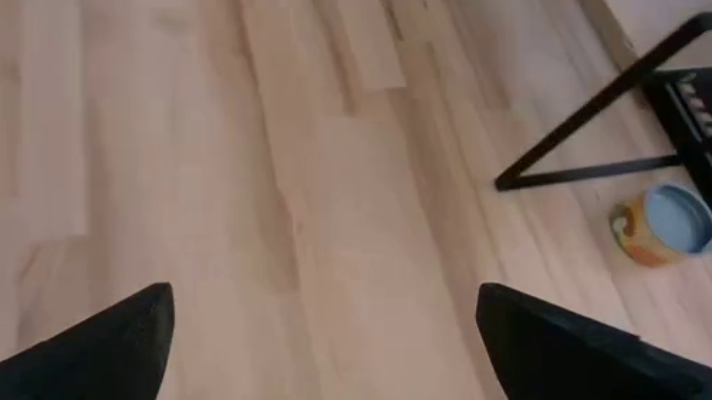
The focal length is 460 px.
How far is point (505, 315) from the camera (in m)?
0.095
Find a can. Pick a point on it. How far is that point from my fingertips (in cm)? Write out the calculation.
Where the fingertips would meet: at (333, 300), depth: about 10.9 cm
Can: at (664, 224), depth: about 36.6 cm
Forward = object depth - fingertip depth = 36.6 - 10.9 = 25.7 cm
Right of the fingertips: about 29.2 cm
Down from the fingertips: about -1.7 cm
Straight-line distance = sqrt(forward^2 + right^2 + down^2) = sqrt(25.7^2 + 29.2^2 + (-1.7)^2) = 38.9 cm
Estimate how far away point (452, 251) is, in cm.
35.5
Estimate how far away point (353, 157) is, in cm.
37.3
